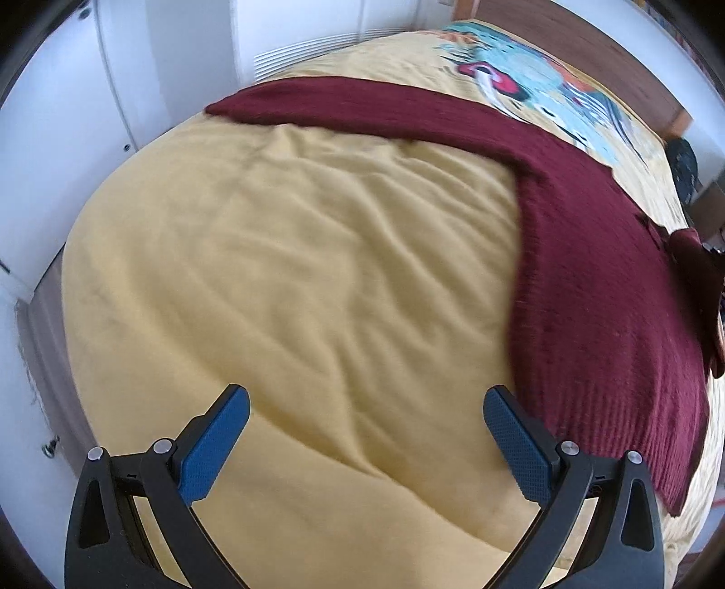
**Which one's further back, the spot at pixel [476, 409] or the spot at pixel [129, 233]?**
The spot at pixel [129, 233]

**Camera distance of the spot at pixel [276, 146]?**
Roughly 24.3 cm

**Depth-wise, the spot at pixel [581, 264] or the spot at pixel [197, 473]: which comes first?**
The spot at pixel [197, 473]

**Estimate the camera's range to the spot at pixel [469, 323].**
Roughly 18.6 cm

**Depth reading at the spot at pixel [403, 285]?**
Roughly 19.2 cm

